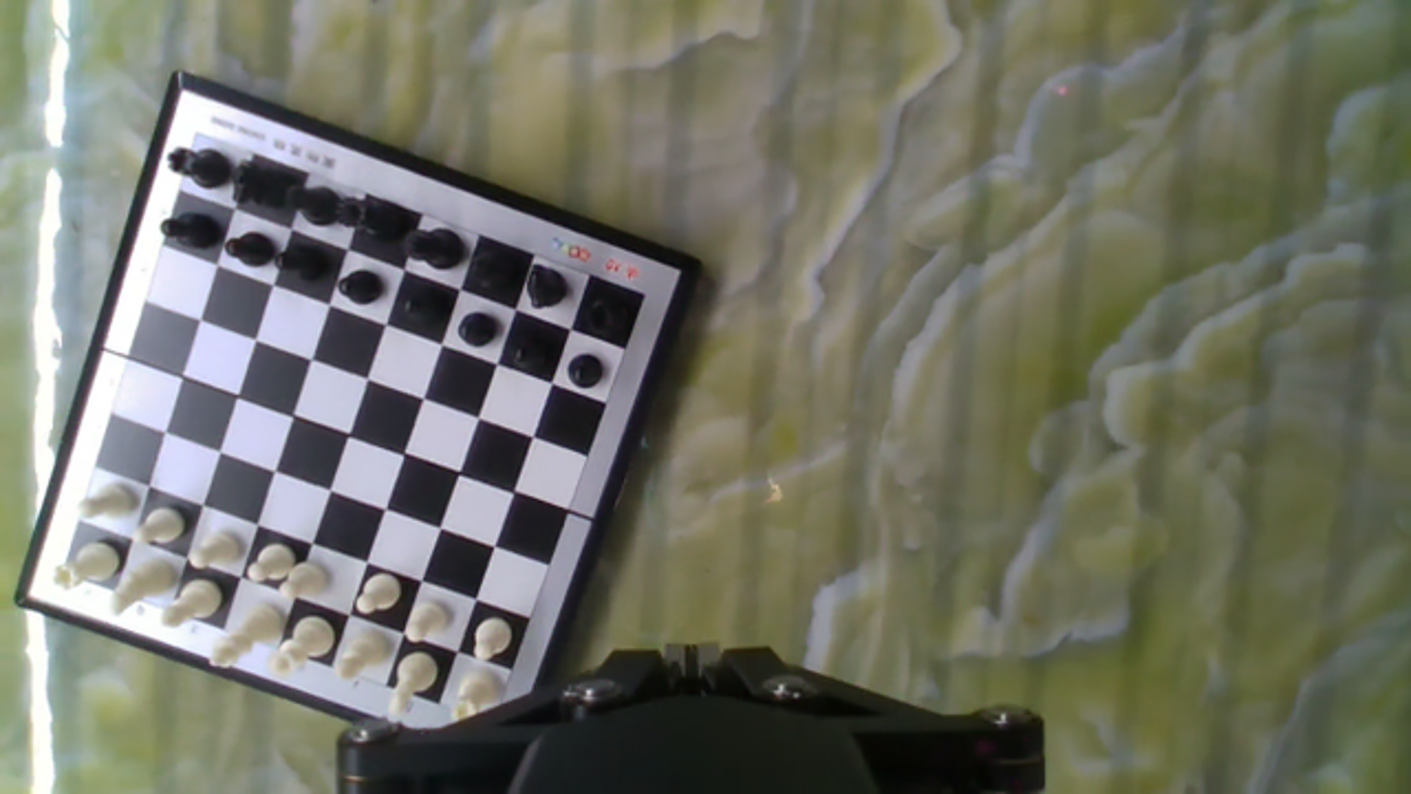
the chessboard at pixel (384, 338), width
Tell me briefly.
The chessboard at pixel (384, 338) has a width of 20.8 centimeters.
